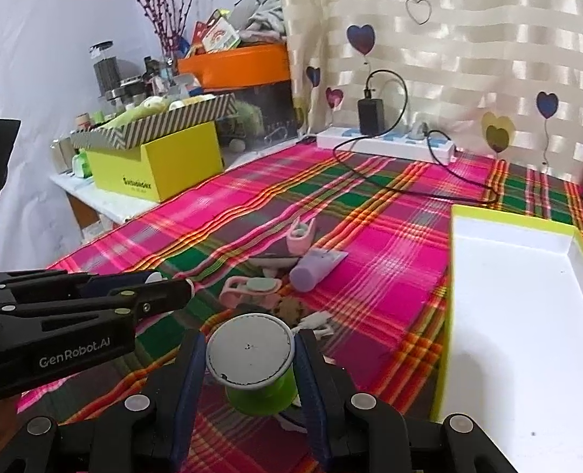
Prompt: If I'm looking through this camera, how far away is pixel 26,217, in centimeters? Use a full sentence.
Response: Judging by eye, pixel 26,217 is 84.5 cm from the camera.

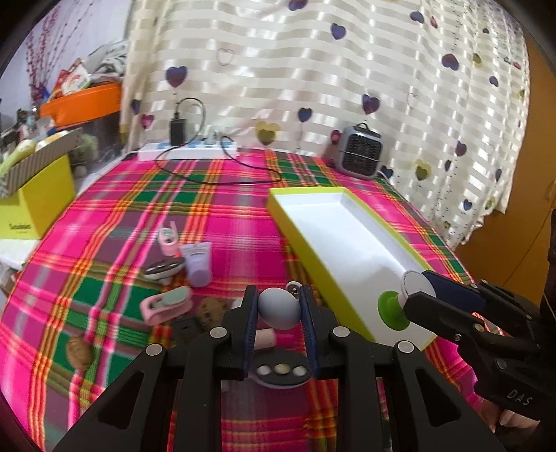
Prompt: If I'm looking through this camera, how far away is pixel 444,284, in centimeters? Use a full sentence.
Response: Judging by eye, pixel 444,284 is 11.5 cm from the camera.

